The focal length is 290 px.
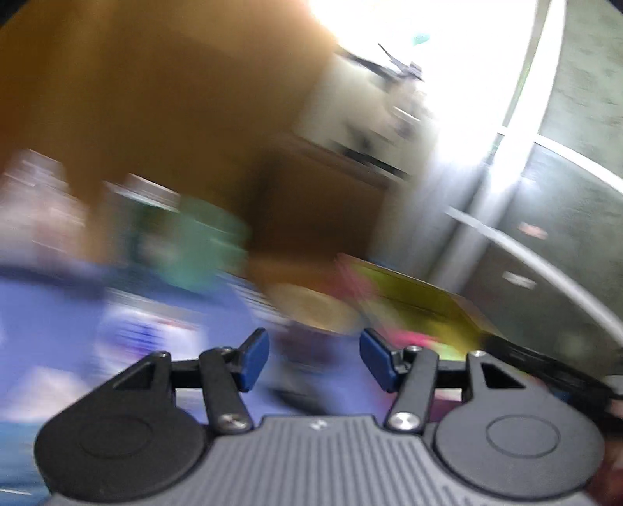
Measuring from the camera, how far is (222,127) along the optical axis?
363 millimetres

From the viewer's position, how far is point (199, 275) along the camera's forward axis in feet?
1.13

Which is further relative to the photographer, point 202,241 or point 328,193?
point 328,193

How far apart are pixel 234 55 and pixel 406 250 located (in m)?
0.64

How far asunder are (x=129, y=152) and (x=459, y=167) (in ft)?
2.44

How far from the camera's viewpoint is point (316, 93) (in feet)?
1.34

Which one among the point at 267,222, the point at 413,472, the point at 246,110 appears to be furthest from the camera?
the point at 267,222

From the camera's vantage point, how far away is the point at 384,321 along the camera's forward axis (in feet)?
1.16

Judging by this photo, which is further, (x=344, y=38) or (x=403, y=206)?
(x=403, y=206)

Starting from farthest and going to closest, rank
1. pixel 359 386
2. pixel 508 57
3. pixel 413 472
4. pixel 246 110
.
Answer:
pixel 508 57
pixel 246 110
pixel 359 386
pixel 413 472

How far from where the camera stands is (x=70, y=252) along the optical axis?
0.23 m

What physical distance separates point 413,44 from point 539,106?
36.3 centimetres

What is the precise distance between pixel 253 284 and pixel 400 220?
0.46m

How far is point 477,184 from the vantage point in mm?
656

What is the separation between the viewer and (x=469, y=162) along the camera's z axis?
0.67 meters

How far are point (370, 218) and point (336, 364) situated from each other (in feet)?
1.17

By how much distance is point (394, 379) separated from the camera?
0.10 m

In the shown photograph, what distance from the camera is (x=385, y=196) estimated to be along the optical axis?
0.60 m

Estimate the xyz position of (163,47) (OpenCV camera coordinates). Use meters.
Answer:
(-0.195, -0.278, 0.245)

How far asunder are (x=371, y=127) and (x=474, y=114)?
1.214 feet

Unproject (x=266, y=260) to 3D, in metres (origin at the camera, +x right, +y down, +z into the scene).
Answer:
(-0.089, -0.014, 0.492)

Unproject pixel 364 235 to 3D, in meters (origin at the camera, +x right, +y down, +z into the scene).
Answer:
(0.098, -0.071, 0.621)

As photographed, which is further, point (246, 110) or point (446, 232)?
point (446, 232)
